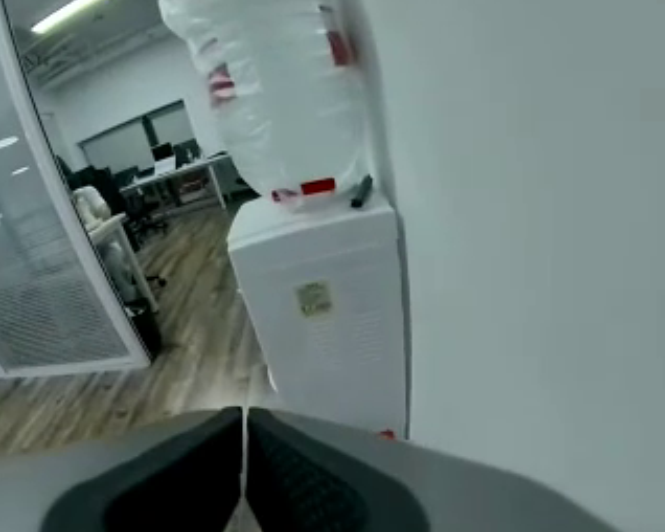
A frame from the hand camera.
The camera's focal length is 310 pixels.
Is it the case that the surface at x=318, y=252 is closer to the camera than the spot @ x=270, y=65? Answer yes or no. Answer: No.
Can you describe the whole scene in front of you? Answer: I see a white boxy unit against a plain wall, with a bulky object in clear wrapping and red patches on top of it, next to a small dark item. To the left, past a glass panel with a pale frame, is an office area with desks, chairs and screens. The dark tips of a gripper show at the bottom of my view.
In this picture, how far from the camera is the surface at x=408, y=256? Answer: 52.2 cm.
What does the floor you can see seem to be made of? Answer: It seems to be made of wood or wood-look planks.
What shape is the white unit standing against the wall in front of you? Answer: It is boxy, like an upright rectangular block.
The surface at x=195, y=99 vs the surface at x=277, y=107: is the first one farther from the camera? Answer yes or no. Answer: Yes.
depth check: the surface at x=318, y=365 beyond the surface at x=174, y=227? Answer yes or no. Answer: No.
